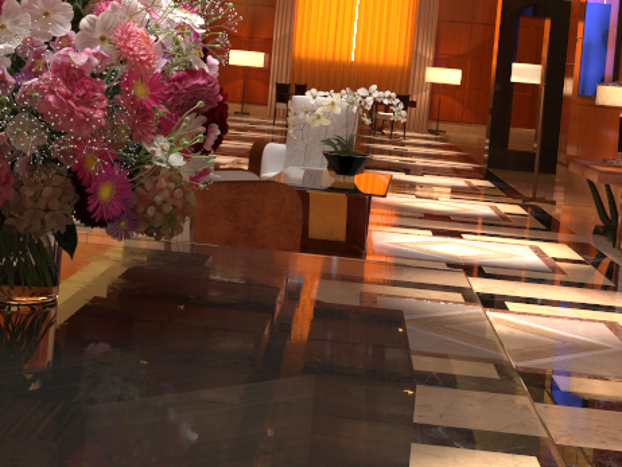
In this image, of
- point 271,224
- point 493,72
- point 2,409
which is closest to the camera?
point 2,409

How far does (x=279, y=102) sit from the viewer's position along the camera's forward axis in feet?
78.8

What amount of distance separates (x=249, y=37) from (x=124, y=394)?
90.7 ft

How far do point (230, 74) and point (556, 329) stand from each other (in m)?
23.3

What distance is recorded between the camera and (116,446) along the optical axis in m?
1.29

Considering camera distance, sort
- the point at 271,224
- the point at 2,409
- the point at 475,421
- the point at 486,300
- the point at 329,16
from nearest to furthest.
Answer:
the point at 2,409 < the point at 475,421 < the point at 271,224 < the point at 486,300 < the point at 329,16

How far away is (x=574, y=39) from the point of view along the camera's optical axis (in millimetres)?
19360

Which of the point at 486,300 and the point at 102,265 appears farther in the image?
the point at 486,300

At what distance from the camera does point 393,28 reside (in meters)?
28.4

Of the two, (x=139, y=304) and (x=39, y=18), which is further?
(x=139, y=304)

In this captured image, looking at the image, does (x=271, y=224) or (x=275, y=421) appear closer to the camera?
(x=275, y=421)

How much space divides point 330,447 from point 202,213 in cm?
447

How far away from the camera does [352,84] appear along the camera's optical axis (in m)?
28.6

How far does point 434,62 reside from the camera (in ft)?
93.6

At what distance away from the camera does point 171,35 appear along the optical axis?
7.10 feet

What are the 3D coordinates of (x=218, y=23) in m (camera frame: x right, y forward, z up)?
(-2.24, 28.61, 5.09)

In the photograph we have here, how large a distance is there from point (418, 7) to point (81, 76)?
27.1m

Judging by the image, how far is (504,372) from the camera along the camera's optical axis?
179 centimetres

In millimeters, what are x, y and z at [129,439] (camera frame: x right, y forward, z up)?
(-195, 1314, -219)

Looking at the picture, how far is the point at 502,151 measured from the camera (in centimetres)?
1723

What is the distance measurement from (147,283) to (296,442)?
2.93 ft

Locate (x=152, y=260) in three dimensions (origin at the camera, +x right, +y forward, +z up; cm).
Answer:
(-32, 244, -5)

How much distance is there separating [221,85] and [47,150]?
27.3 metres
